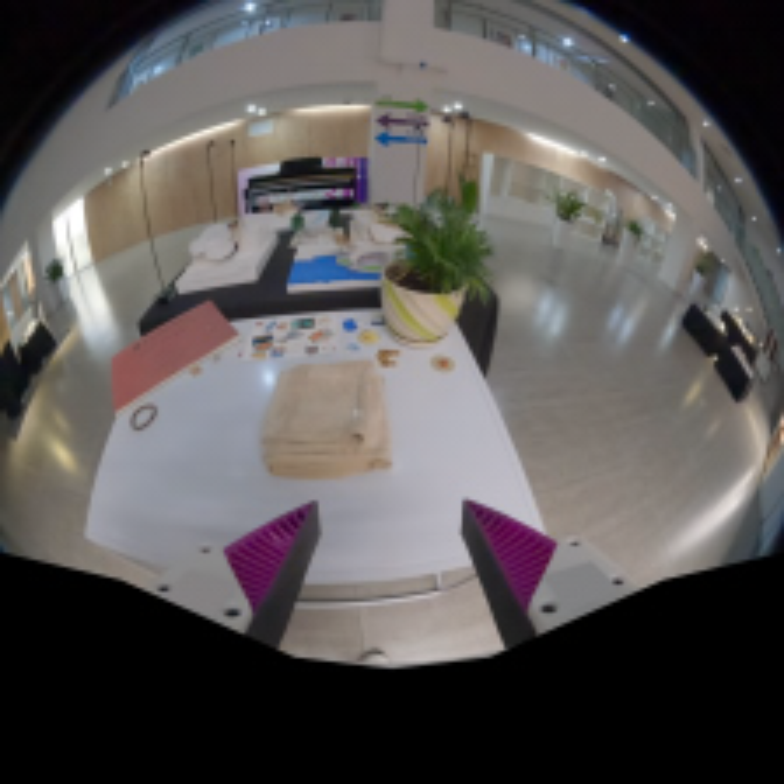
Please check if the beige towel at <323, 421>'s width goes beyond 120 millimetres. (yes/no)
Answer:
yes
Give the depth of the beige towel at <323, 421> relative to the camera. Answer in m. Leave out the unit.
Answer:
0.484
